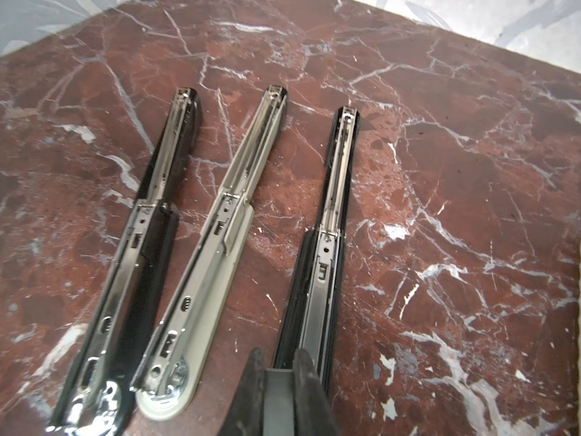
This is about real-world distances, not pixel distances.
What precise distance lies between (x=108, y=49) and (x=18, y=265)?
307 millimetres

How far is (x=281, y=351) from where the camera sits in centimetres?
16.4

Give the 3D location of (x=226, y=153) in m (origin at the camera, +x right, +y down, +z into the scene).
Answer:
(-0.067, -0.063, 0.254)

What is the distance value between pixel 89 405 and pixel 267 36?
0.438 metres

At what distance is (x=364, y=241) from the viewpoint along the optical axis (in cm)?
21.6

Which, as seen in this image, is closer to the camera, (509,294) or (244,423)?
(244,423)

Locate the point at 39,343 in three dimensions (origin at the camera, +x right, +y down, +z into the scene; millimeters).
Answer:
(-177, 83, 162)

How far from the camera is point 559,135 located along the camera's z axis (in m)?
0.298

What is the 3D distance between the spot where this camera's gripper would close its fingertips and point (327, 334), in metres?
0.067

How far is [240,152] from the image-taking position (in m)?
0.219

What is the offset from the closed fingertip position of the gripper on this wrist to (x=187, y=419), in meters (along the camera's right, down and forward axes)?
(-0.057, 0.066, 0.055)

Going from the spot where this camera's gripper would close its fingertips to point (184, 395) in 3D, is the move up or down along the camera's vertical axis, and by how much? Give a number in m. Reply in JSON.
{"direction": "down", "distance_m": 0.052}

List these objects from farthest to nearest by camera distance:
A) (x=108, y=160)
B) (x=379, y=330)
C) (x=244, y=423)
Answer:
1. (x=108, y=160)
2. (x=379, y=330)
3. (x=244, y=423)

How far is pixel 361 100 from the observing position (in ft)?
1.018

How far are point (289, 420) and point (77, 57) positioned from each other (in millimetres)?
474

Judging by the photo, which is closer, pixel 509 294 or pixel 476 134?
pixel 509 294

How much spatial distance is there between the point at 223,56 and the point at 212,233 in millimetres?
279

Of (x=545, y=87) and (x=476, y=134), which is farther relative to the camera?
(x=545, y=87)

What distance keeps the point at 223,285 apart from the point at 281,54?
0.318 m

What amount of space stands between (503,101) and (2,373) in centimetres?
54.0

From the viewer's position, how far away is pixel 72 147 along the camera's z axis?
9.78 inches

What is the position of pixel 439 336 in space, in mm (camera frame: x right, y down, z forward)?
(108, 80, 184)

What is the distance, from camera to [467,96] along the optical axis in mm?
324

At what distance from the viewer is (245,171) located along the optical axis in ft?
0.697

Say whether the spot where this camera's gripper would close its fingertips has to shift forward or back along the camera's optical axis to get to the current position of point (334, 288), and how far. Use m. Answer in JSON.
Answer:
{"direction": "forward", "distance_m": 0.074}

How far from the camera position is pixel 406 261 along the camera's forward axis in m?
0.211

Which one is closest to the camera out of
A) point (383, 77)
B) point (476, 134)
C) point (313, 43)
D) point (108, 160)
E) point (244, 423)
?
point (244, 423)
